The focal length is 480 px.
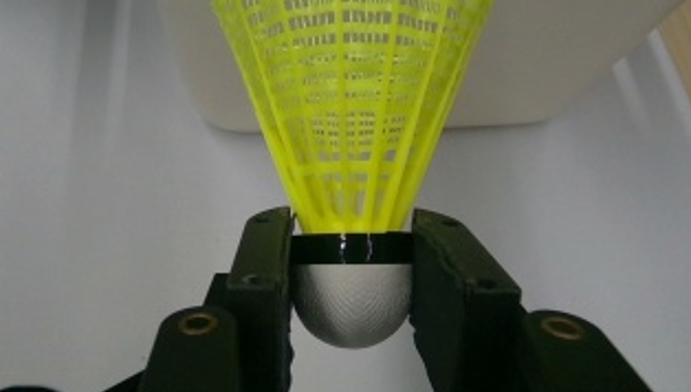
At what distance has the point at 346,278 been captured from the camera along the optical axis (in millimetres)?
83

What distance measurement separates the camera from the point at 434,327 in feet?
0.274

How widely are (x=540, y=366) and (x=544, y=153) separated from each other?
0.937 ft

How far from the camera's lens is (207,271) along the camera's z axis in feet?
0.847

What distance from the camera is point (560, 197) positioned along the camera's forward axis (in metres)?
0.313

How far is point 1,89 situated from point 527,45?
30.3 centimetres

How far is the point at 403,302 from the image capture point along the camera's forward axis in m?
0.091

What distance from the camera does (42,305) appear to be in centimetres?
23.7

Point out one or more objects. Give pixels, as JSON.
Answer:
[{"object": "yellow plastic shuttlecock", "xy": [355, 80]}]

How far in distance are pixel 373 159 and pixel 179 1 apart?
0.142 metres

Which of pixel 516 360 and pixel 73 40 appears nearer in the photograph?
pixel 516 360

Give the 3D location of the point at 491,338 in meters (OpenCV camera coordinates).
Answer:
(0.022, 0.021, 0.073)

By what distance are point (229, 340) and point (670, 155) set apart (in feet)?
1.189

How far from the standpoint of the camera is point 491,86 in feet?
0.883

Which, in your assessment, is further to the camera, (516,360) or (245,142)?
(245,142)

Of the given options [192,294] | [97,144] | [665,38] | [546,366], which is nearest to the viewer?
[546,366]

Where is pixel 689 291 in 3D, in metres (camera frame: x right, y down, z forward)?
(0.204, 0.058, 0.301)

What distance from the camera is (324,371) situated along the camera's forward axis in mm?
248
